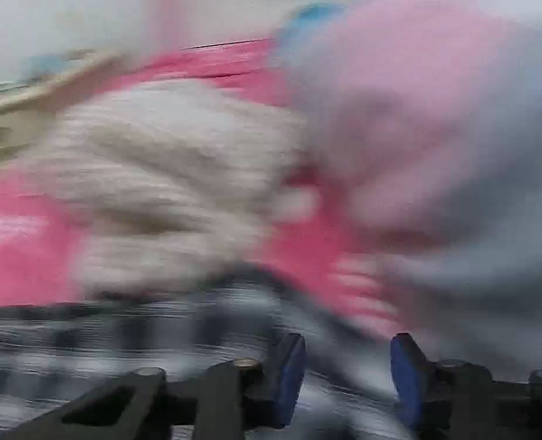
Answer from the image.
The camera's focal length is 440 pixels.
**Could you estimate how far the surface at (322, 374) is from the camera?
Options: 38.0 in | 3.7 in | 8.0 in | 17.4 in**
8.0 in

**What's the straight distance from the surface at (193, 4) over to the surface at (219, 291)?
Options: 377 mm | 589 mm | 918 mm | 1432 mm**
918 mm

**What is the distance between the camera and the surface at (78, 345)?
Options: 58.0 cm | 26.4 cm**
26.4 cm

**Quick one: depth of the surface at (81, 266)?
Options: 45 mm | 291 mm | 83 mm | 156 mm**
291 mm

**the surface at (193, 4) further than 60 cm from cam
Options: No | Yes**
Yes

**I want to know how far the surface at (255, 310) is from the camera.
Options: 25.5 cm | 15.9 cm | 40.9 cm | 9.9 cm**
25.5 cm

